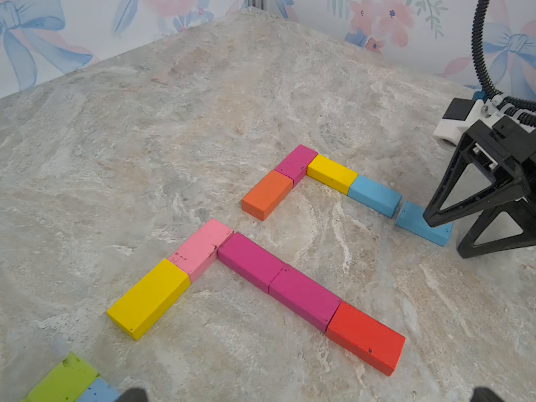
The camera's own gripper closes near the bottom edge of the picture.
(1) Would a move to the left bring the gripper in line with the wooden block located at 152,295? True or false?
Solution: True
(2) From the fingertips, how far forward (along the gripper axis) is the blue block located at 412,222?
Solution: 10.3 in
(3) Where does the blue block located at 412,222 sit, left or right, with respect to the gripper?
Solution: Right
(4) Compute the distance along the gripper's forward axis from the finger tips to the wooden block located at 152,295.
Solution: 6.2 in
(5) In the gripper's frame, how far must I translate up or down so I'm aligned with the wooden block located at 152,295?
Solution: Down: 3.8 in
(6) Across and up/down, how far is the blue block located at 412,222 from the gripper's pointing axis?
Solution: Right: 4.4 in, then down: 3.6 in
